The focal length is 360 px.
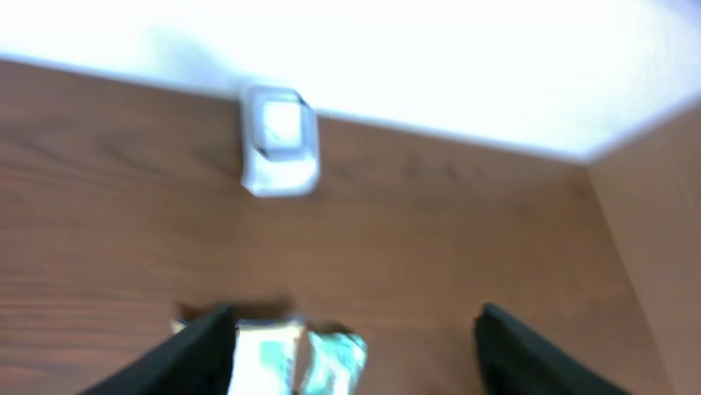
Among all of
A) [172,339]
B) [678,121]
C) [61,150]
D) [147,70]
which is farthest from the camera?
[678,121]

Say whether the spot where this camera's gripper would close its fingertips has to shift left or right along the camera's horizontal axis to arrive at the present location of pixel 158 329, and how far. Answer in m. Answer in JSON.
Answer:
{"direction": "left", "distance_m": 0.211}

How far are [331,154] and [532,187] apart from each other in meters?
0.47

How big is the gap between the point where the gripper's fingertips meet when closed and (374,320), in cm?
42.4

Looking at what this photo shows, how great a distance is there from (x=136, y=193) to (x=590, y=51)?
0.63m

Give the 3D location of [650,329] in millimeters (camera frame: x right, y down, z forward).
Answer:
(640, 283, 757)

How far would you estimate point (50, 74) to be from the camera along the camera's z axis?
0.43 m

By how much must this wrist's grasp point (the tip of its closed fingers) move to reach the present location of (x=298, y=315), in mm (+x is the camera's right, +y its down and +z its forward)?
(-69, 116, 359)

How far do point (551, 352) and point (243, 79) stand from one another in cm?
49.4

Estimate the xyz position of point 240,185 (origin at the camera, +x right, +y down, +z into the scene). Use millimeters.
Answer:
(-154, -17, 487)

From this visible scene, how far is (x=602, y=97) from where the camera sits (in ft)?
1.98

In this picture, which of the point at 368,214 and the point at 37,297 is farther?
the point at 368,214

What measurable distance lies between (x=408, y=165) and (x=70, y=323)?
509 mm

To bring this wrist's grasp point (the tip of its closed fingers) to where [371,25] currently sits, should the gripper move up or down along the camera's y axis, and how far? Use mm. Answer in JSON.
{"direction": "up", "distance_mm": 238}

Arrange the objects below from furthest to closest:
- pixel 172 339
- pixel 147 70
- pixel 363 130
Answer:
pixel 363 130 > pixel 147 70 > pixel 172 339

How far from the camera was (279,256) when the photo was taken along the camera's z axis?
0.47 metres

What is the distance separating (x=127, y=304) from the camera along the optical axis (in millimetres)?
380

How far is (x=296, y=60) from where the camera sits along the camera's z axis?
1.514 feet

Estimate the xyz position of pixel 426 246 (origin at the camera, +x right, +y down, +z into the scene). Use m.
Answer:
(0.121, 0.079, 0.586)

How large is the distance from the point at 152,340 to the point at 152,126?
26.6 centimetres

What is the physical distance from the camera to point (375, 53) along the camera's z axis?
462 millimetres

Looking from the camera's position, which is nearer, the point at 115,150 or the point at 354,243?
the point at 115,150

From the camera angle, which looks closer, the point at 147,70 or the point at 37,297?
the point at 37,297

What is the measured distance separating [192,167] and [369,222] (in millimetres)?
265

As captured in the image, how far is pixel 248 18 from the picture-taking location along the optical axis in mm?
397

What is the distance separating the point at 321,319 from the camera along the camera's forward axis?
1.525 ft

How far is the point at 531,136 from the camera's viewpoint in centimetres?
71.0
